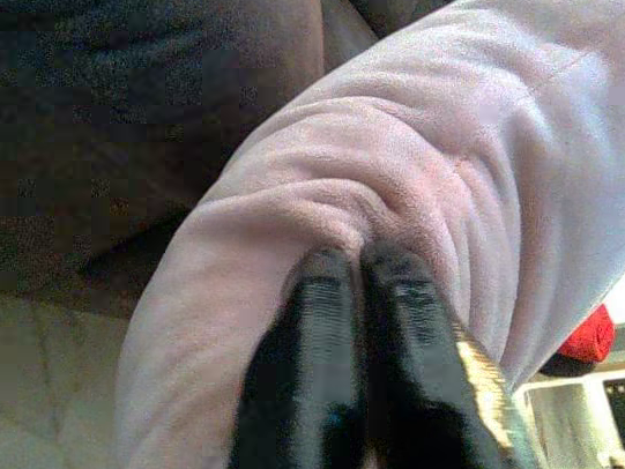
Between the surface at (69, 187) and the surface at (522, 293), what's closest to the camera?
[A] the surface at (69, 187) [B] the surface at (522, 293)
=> B
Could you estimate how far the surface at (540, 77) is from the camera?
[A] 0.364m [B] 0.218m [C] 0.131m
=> C
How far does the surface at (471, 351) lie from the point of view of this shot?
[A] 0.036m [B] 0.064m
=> B
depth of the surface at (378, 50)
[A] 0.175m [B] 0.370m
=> A
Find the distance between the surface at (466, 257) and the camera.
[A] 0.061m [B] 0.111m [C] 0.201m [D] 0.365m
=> B
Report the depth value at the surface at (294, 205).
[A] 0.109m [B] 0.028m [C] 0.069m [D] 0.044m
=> A
